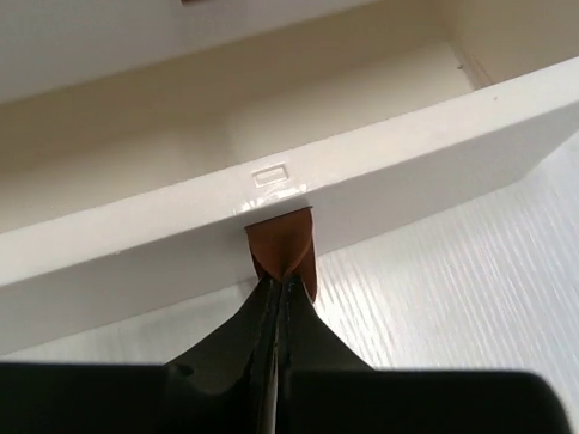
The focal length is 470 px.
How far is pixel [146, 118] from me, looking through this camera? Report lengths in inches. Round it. roughly 8 inches
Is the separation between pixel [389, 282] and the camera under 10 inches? yes
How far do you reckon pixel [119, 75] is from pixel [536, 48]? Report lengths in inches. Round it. roughly 7 inches
